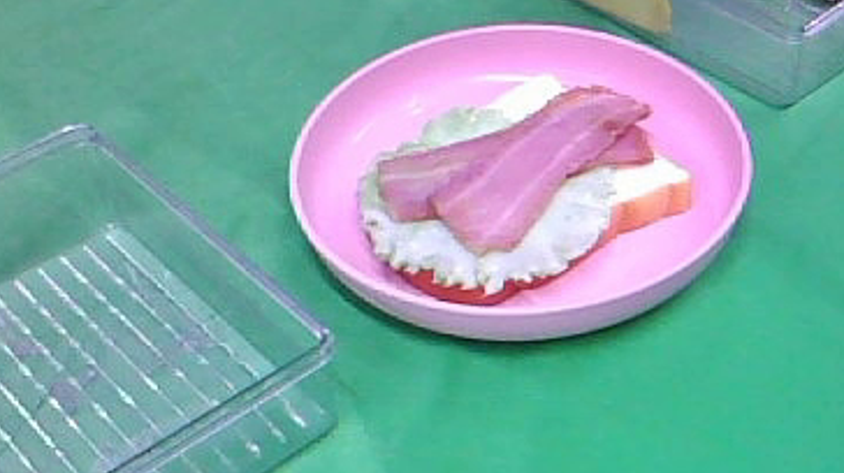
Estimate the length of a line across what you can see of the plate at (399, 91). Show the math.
Physical span ≈ 20.7 cm
Edge pixels: (290, 182), (750, 182)
Span in the image = 750 - 290 = 460 px
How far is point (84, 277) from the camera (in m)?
0.519
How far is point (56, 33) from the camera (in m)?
0.653
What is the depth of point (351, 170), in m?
0.549
